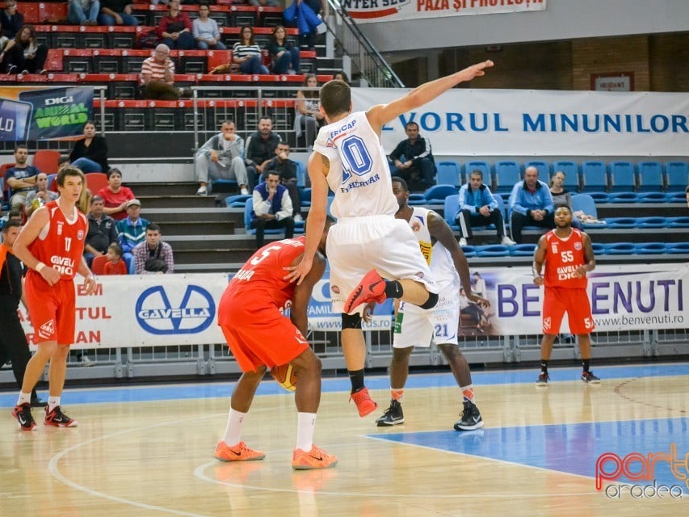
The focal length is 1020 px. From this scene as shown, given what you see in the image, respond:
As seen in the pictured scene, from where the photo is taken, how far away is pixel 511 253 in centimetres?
1623

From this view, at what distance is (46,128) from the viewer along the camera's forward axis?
55.7ft

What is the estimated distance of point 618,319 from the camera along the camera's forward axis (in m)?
14.8

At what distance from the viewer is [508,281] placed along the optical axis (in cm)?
1440

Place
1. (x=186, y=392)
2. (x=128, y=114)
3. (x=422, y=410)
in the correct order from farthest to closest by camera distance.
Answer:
1. (x=128, y=114)
2. (x=186, y=392)
3. (x=422, y=410)

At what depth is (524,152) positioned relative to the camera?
19.2 meters

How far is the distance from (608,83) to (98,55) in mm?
12228

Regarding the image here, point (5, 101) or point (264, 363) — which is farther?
point (5, 101)

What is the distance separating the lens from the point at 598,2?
71.1 ft

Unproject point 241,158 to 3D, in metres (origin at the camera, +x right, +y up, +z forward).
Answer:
(-1.71, 1.65, 16.98)

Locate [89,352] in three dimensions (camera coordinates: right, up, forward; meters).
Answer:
(-3.41, -1.26, 13.69)

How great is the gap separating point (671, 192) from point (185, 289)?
413 inches

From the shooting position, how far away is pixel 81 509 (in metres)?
5.33

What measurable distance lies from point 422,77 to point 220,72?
8.12m

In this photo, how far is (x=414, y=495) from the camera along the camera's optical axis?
5427 millimetres

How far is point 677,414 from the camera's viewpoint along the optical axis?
8.75 m

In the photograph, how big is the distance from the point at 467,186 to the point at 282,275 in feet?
34.3

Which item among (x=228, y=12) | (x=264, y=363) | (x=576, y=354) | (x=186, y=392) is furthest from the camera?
(x=228, y=12)

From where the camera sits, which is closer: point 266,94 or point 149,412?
point 149,412

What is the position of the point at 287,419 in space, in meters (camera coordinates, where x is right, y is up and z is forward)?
(-0.52, -1.47, 9.37)

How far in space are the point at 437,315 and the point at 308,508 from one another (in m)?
3.69

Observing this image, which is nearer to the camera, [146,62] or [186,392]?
[186,392]

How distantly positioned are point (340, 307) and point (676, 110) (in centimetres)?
1506
